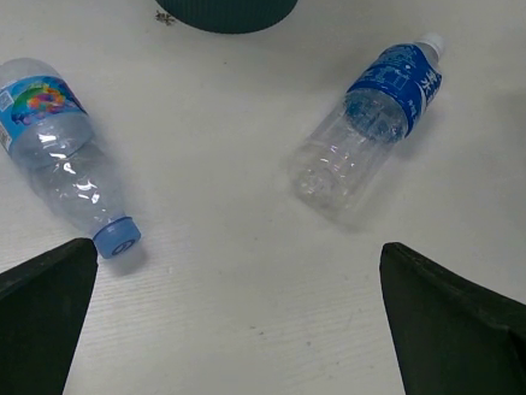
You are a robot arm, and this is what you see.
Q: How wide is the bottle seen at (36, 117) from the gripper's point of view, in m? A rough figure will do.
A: 0.06 m or so.
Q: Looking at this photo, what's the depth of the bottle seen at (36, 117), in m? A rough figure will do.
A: 0.33 m from the camera.
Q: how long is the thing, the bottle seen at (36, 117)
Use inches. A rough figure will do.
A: My estimate is 6 in.
